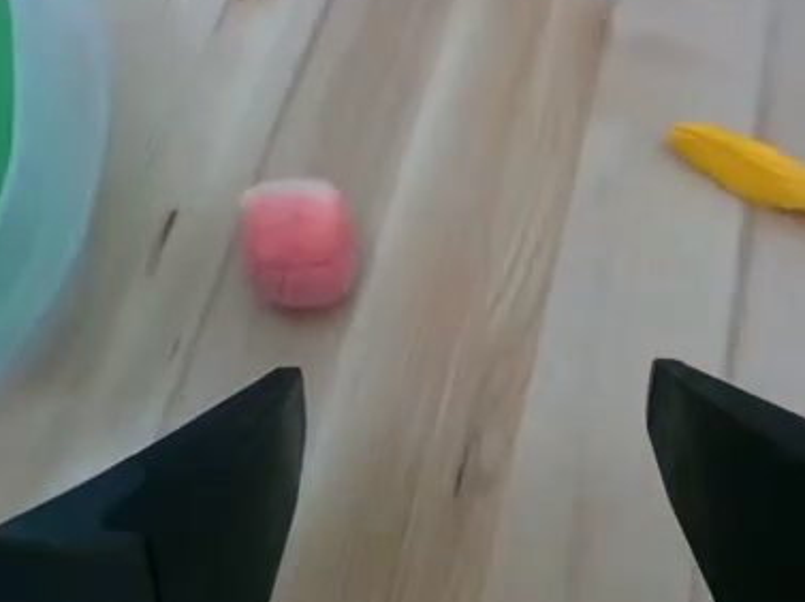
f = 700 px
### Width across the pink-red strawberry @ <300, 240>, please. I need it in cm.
approximately 2.5 centimeters

